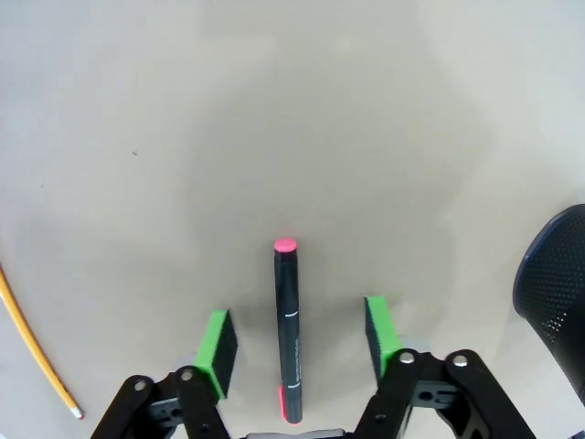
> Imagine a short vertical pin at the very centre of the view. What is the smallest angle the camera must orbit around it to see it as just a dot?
About 25°
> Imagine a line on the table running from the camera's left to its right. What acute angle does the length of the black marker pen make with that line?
About 89°
